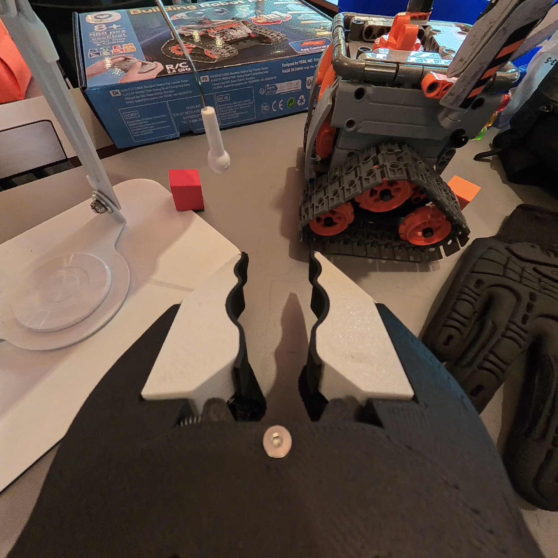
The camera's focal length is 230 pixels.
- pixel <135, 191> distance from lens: 22.7 centimetres
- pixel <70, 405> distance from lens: 14.0 centimetres
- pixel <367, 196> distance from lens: 16.7 centimetres
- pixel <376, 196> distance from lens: 16.6 centimetres
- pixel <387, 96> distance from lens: 12.8 centimetres
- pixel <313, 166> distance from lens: 18.7 centimetres
